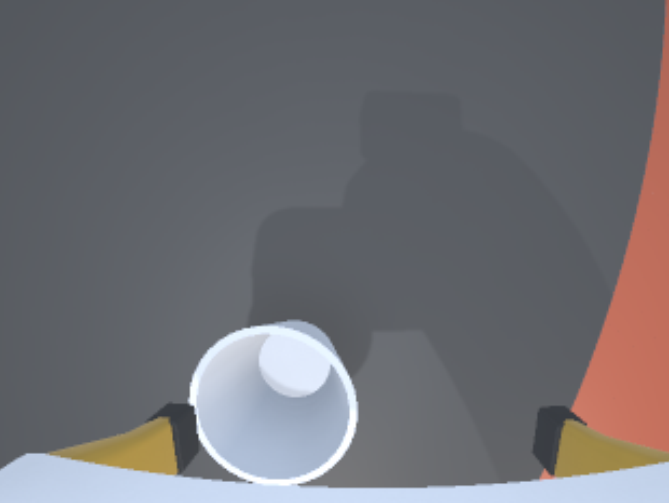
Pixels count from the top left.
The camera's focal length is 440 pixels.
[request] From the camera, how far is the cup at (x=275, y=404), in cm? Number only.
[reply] 21.6
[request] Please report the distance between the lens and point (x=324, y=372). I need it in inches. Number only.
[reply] 9.0
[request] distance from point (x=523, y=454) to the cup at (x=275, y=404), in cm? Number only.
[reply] 15.5
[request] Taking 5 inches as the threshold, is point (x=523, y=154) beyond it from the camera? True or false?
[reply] True.
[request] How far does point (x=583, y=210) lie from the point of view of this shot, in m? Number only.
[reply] 0.231
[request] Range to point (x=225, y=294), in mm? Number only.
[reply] 236
